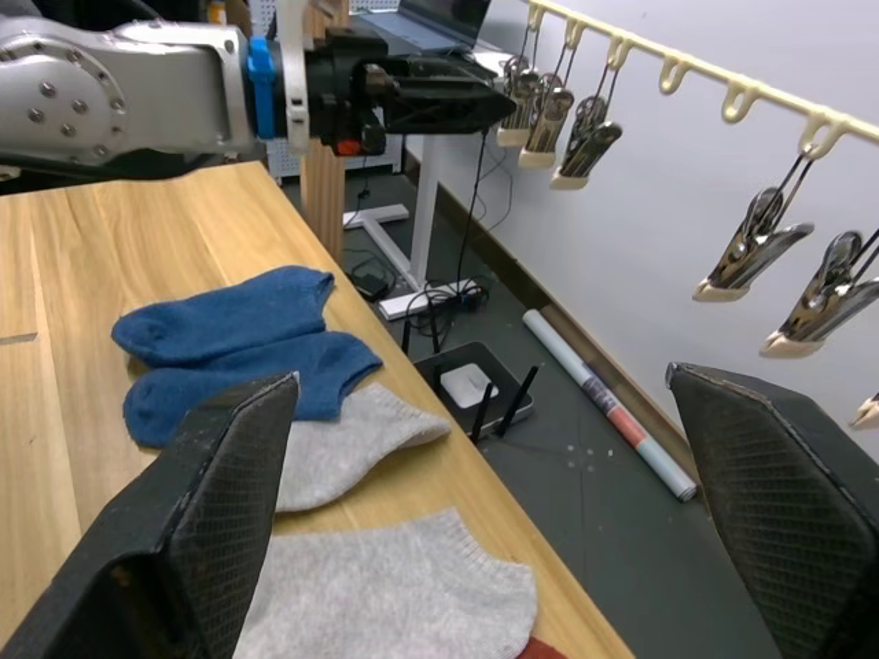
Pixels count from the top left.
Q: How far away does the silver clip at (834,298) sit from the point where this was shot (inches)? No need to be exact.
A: Estimated at 9 in.
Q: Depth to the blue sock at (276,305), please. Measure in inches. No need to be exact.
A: The blue sock at (276,305) sits about 19 in away.
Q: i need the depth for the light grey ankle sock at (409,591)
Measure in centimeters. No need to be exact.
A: Roughly 31 cm.
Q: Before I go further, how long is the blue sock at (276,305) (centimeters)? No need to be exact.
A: It's about 18 cm long.
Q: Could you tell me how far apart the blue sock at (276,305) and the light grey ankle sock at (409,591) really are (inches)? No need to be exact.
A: Roughly 11 in.
